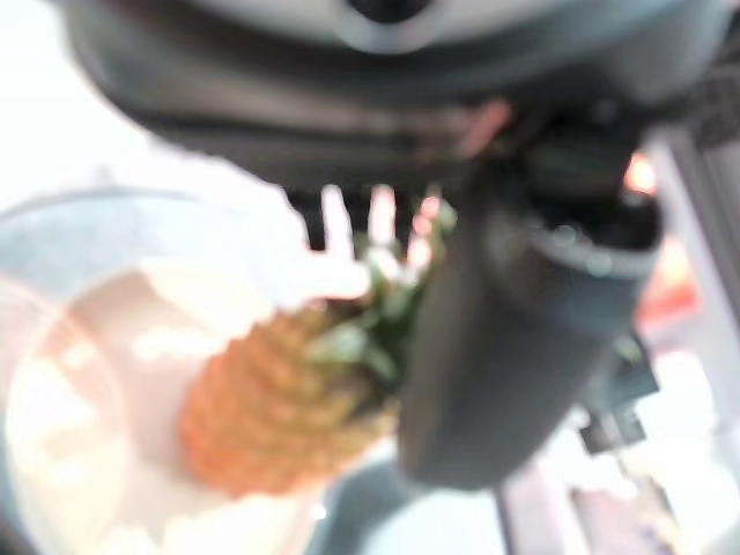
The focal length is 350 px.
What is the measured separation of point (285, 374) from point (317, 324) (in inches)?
0.91

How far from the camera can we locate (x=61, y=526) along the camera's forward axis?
5.30 inches

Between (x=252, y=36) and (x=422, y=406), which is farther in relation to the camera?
(x=422, y=406)

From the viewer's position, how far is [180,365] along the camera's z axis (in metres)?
0.184

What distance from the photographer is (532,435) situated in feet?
0.248

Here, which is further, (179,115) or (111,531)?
(111,531)

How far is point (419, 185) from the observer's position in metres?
0.066

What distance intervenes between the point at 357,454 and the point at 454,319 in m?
0.107

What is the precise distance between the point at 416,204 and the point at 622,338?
85 millimetres

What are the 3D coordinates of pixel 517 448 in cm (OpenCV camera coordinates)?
(3.0, 3.6, 7.9)

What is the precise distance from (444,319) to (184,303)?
17.9cm

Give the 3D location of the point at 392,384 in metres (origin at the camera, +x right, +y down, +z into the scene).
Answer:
(0.002, 0.033, 0.125)

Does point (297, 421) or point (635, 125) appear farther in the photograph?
point (297, 421)

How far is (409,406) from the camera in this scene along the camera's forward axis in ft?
0.292

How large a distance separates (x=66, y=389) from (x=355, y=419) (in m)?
0.137

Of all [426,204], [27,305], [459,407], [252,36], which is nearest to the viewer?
[252,36]

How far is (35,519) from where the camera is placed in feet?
0.430

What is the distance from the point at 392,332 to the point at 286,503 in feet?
0.389

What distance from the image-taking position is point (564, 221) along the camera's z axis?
0.188ft

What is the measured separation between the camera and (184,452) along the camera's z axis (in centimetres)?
16.5

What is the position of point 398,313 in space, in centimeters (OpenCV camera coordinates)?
(0.4, 0.8, 12.5)

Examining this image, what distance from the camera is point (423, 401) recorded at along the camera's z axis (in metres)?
0.082

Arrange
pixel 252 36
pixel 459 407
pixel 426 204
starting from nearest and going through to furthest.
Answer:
1. pixel 252 36
2. pixel 459 407
3. pixel 426 204
